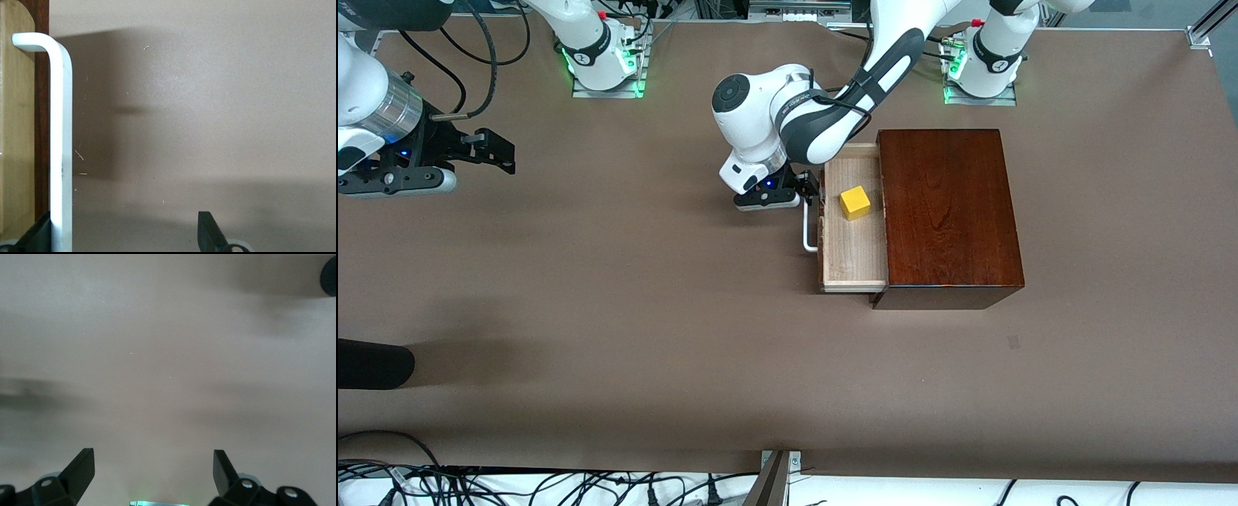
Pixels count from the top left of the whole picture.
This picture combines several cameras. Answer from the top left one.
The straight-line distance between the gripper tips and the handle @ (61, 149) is 0.072 meters.
